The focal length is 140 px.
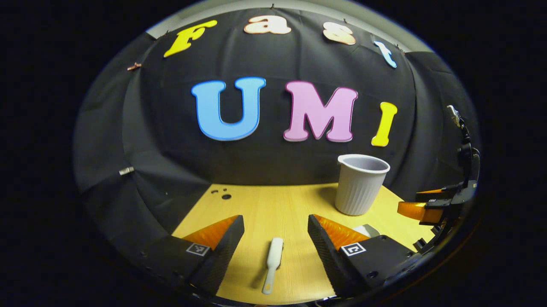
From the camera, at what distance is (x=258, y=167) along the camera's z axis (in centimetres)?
70.1

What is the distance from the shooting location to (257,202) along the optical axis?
64.3 cm

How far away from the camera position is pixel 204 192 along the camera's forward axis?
0.76 m

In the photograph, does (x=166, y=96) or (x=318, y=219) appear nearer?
(x=318, y=219)

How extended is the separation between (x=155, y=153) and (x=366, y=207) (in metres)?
1.11

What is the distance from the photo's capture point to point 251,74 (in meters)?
0.47

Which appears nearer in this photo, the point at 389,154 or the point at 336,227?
the point at 336,227

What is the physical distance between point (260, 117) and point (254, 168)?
0.964 ft

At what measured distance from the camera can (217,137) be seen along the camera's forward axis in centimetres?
59.1

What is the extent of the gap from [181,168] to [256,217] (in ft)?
1.73

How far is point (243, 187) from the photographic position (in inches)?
31.48

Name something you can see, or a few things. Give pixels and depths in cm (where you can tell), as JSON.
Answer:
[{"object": "bench", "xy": [256, 213], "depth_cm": 55.6}, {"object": "broom", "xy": [272, 263]}]

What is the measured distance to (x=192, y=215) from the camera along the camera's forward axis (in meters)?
0.50

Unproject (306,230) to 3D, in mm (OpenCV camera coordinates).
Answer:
(126, 320, 433)

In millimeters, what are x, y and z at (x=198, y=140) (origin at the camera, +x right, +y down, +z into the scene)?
(-368, -90, 598)

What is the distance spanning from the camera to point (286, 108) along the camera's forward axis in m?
0.55

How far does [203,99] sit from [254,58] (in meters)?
0.30

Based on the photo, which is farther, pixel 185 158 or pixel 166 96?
pixel 185 158
